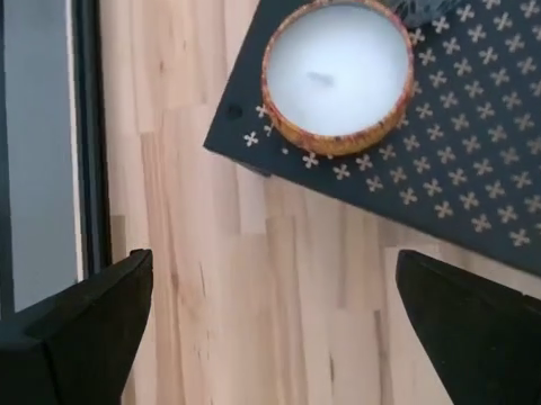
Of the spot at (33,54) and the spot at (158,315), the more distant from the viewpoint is the spot at (33,54).
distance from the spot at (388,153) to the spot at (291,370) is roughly 22.1 cm
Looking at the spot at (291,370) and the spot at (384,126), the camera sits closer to the spot at (384,126).
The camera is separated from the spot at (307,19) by 15.0 cm.
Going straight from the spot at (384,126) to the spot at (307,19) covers 5.4 cm.
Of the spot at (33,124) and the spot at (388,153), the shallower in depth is the spot at (388,153).
